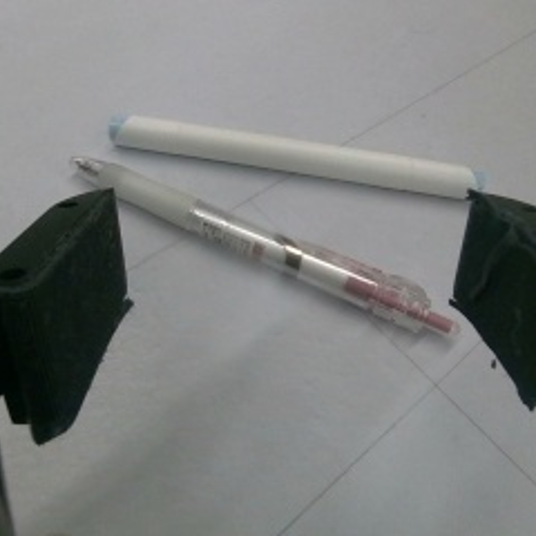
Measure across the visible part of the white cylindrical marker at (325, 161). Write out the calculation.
Real size ≈ 14.4 cm
Endpoints: (110, 128), (478, 185)
Apparent size = √((478 − 110)² + (185 − 128)²) = 372 px
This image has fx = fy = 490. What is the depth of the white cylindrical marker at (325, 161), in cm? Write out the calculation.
Depth = focal length × real size ÷ apparent size = 490 × 14.4 ÷ 372 = 19.0 cm
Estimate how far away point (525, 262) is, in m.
0.088
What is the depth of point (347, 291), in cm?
15.9
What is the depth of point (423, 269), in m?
0.172
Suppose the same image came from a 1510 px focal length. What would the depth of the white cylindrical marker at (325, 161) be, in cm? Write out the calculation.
Depth = focal length × real size ÷ apparent size = 1510 × 14.4 ÷ 372 = 58.5 cm
